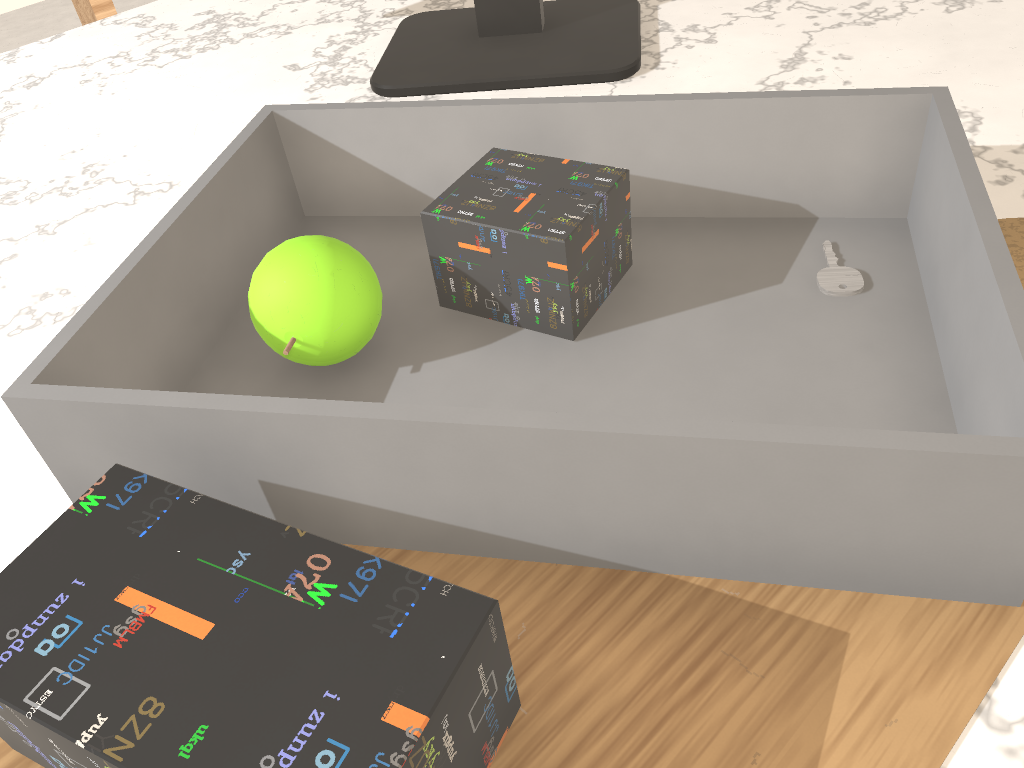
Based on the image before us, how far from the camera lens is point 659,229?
0.510 m

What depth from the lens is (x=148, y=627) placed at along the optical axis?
26.8cm

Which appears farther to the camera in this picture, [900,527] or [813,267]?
[813,267]

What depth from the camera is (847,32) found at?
699 mm

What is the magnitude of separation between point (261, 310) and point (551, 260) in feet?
0.456

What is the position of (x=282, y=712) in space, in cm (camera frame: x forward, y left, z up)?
(24.1, 6.3, -9.0)

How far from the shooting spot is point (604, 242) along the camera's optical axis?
44.4 centimetres

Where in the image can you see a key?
[838, 276]

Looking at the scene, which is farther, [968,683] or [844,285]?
[844,285]

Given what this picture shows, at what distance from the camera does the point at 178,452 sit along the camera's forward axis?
34.6 centimetres

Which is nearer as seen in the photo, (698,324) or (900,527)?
(900,527)

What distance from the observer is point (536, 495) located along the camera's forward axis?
320mm

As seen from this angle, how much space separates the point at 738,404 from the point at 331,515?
0.606 ft

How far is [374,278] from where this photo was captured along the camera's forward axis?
17.04 inches

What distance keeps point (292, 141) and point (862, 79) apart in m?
0.405

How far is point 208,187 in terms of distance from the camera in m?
0.463

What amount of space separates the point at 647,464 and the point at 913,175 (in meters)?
0.281

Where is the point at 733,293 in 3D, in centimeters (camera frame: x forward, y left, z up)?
(45.7, -11.5, 4.7)

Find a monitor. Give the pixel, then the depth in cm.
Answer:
(511,47), 73.2 cm
